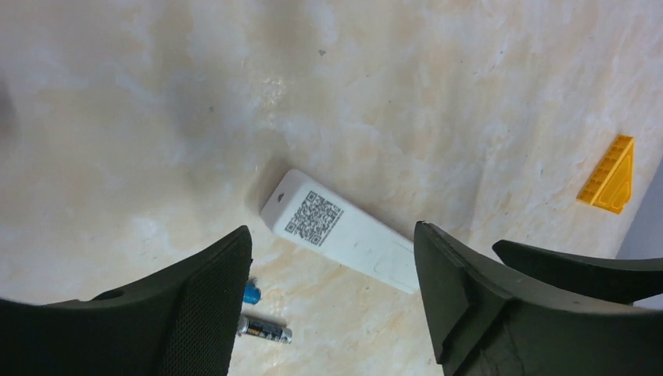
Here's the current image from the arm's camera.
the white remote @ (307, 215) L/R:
left
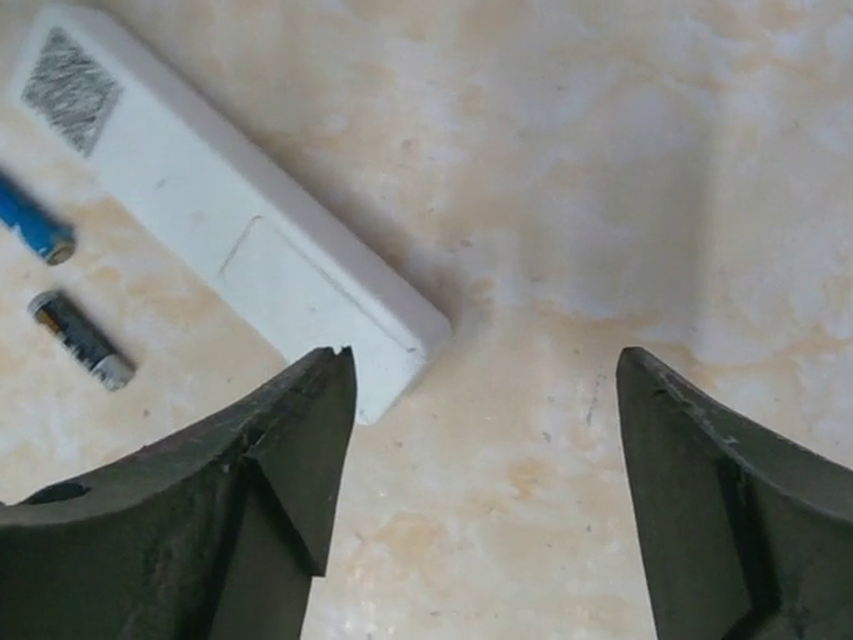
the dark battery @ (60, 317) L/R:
left
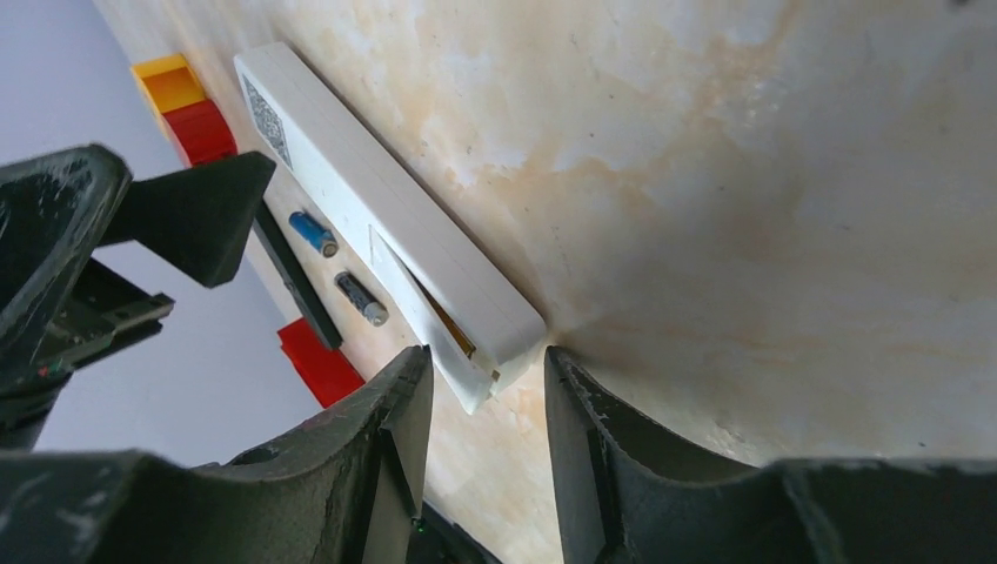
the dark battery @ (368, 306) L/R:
left
